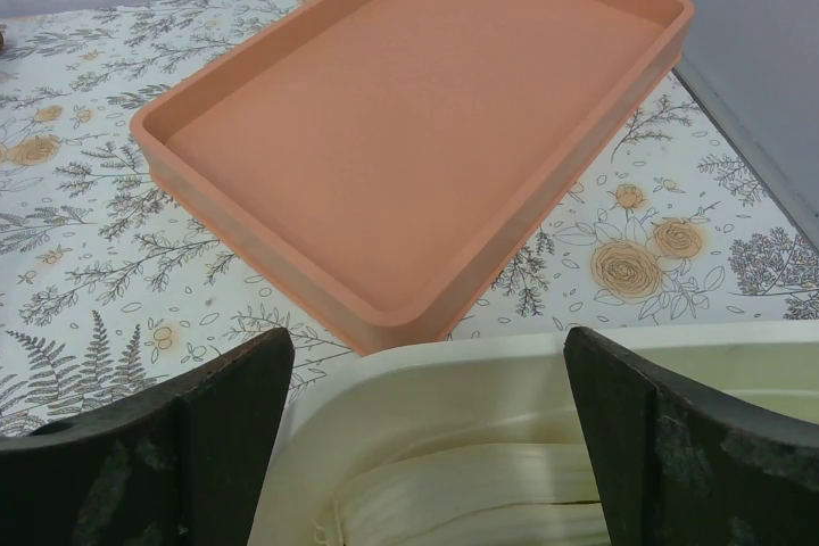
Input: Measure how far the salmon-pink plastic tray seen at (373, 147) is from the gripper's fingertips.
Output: Approximately 19.3 centimetres.
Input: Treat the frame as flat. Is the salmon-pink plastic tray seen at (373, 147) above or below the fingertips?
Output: Above.
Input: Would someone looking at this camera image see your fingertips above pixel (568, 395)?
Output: Yes.
